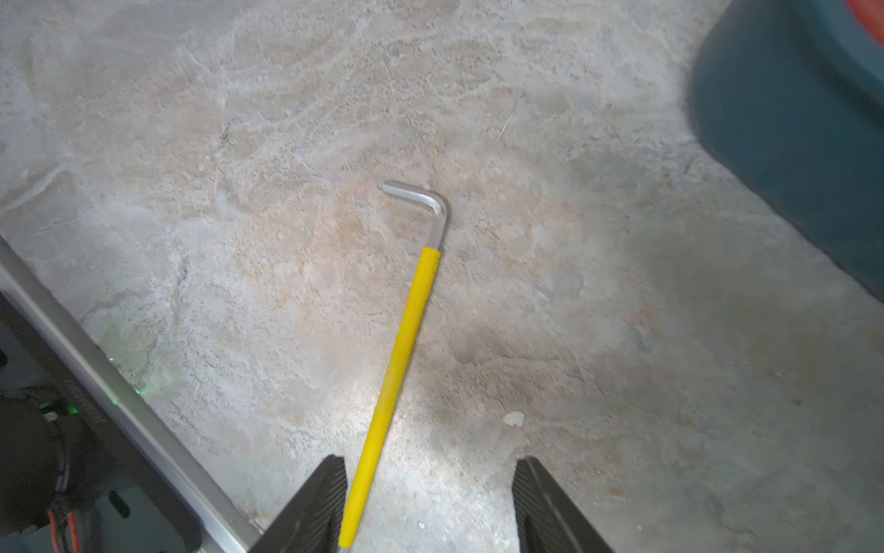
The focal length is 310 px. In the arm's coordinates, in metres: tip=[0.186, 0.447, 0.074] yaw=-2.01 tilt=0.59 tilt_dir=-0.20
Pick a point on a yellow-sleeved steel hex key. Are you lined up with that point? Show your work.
Yellow-sleeved steel hex key: pixel (397, 189)
Spot straight below the gripper: (450, 413)
Gap right in the image ~ -0.028 m
Gap up in the image ~ 0.107 m
Image right, in the arm's axes = (cos(yaw), sin(yaw)) = (cos(-2.01), sin(-2.01)) = (-0.425, -0.905)
Image up, in the arm's axes = (-sin(yaw), cos(yaw)) = (0.905, -0.425)
Move = gap right * image right + gap up * image up = -0.028 * (-0.425, -0.905) + 0.107 * (0.905, -0.425) = (0.109, -0.020) m
Target = tip + move = (0.186, 0.447) + (0.109, -0.020) = (0.295, 0.427) m
Length of the move = sqrt(0.109**2 + (-0.020)**2) = 0.111 m
Lined up (within 0.02 m)? 0.111 >= 0.02, so no
